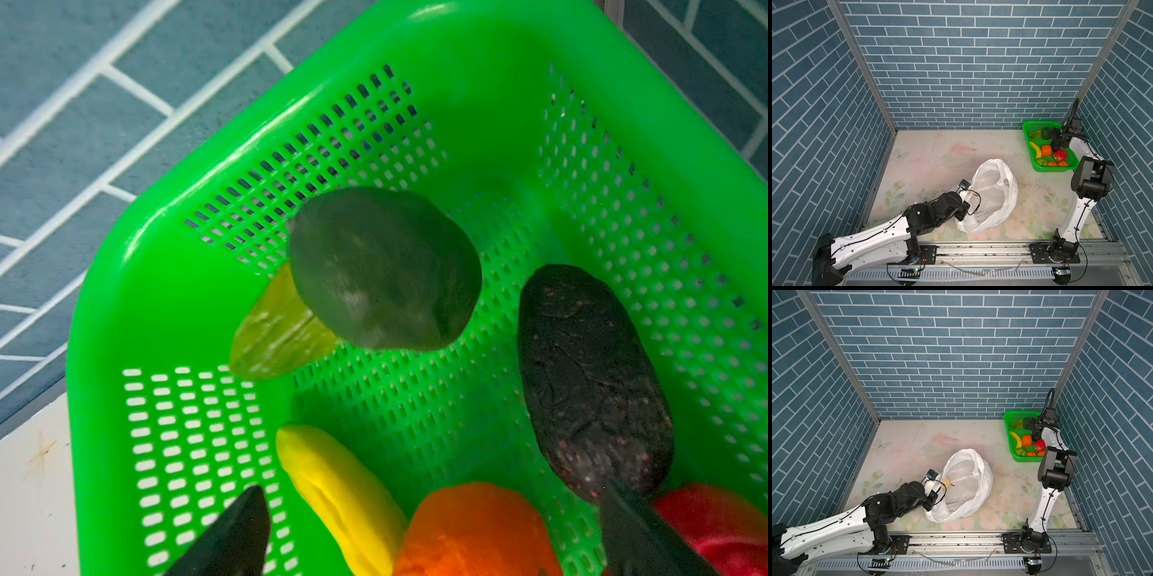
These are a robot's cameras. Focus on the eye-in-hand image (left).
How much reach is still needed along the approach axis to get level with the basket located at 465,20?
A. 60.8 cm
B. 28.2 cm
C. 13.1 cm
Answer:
C
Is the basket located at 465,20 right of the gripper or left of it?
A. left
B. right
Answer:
B
